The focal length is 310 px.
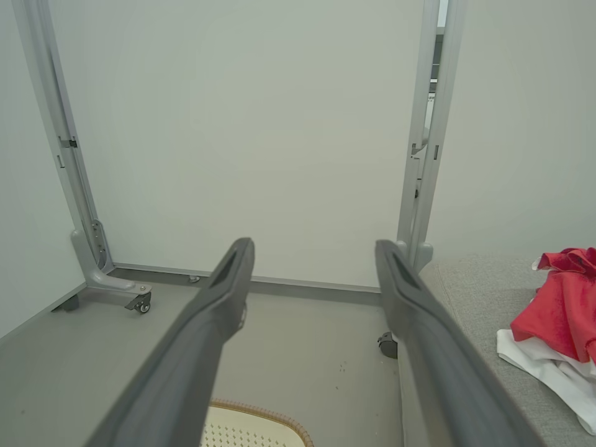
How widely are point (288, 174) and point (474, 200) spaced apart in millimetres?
482

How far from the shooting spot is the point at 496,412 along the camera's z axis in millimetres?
54

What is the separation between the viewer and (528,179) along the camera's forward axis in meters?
0.717

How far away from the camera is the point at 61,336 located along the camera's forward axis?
0.848 meters

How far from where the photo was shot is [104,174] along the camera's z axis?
93.8 centimetres

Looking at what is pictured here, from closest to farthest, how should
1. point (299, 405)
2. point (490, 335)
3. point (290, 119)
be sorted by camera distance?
point (490, 335)
point (299, 405)
point (290, 119)

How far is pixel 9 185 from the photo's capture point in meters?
0.709

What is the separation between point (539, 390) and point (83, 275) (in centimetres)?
110.0

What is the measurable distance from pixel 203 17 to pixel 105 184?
1.883ft

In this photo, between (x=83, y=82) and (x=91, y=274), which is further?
(x=91, y=274)

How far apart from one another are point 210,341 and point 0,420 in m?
0.898

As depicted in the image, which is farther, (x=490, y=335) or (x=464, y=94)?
(x=464, y=94)

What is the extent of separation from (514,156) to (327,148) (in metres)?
0.446

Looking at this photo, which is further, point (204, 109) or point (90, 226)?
point (90, 226)

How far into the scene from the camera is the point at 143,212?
0.962 metres

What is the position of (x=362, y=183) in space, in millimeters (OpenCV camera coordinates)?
(169, -105, 803)

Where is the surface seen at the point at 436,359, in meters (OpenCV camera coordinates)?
(0.030, 0.030, 0.066)

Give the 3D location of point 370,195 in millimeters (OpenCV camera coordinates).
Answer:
(193, -73, 809)

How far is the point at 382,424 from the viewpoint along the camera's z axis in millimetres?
598

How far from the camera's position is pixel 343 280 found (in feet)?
3.011

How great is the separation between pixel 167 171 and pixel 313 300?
0.590 m

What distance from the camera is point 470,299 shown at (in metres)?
0.424

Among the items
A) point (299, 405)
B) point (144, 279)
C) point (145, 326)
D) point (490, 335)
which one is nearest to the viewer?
point (490, 335)
